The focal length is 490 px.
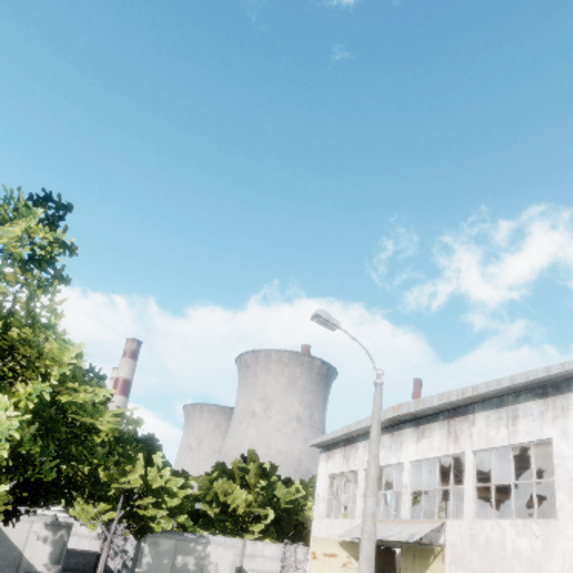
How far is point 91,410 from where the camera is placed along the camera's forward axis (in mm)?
13226

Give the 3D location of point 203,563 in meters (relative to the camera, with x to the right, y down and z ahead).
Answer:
(-4.64, 15.56, 25.54)

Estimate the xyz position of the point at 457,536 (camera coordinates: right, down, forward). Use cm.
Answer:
(658, 972, 1741)

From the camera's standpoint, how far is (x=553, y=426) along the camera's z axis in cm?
1541

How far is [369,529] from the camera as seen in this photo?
40.4 feet

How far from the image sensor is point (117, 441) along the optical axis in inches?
583

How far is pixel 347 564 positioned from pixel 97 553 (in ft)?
49.3

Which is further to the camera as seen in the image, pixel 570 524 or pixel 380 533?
pixel 380 533

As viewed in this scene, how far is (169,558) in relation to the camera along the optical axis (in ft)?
82.1

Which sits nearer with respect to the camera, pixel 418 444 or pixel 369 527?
pixel 369 527

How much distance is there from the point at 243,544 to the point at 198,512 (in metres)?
4.43

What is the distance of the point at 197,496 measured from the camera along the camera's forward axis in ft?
110

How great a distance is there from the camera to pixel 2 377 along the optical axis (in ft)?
31.6

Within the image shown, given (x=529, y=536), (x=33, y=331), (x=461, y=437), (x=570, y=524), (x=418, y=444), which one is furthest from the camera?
(x=418, y=444)

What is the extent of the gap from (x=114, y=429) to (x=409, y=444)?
45.4 ft

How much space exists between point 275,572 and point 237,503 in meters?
5.61

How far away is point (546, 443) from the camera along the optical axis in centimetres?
1727

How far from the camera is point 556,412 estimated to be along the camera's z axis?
50.9 ft

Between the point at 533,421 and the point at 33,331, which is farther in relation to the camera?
the point at 533,421

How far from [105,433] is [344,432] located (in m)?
16.1

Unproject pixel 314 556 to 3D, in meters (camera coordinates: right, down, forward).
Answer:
(1.37, 13.46, 22.45)

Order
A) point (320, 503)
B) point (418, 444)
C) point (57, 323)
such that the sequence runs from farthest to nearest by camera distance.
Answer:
point (320, 503), point (418, 444), point (57, 323)

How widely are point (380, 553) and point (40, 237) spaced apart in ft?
90.8
